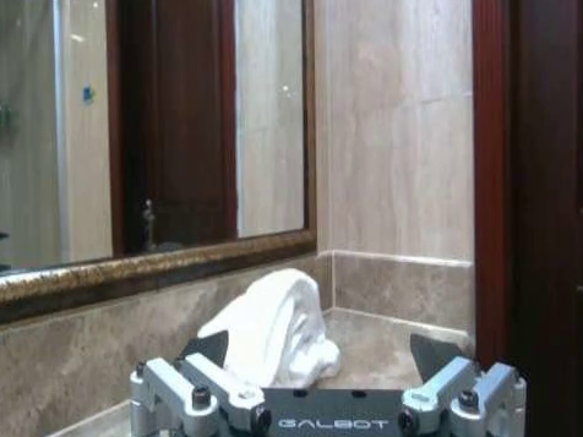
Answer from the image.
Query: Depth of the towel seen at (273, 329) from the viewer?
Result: About 25.7 inches.
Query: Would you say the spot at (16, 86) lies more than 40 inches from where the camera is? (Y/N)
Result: Y.
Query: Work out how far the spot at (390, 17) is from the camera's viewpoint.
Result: About 40.2 inches.
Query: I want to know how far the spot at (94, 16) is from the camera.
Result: About 72.4 inches.
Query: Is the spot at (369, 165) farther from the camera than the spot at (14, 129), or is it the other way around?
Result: The spot at (14, 129).
